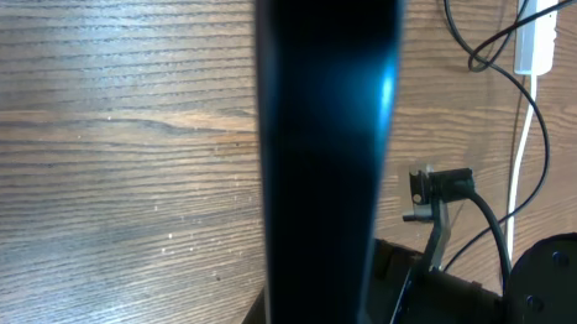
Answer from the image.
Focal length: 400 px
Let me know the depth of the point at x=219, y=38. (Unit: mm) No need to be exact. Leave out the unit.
270
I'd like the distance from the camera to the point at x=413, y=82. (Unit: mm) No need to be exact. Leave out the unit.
396
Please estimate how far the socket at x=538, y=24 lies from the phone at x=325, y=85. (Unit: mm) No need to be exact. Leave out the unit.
561
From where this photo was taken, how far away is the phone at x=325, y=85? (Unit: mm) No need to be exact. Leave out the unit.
43
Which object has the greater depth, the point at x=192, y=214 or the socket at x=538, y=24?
socket at x=538, y=24
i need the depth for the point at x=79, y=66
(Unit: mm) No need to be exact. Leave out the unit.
225
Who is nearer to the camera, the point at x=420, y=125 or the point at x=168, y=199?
point at x=168, y=199
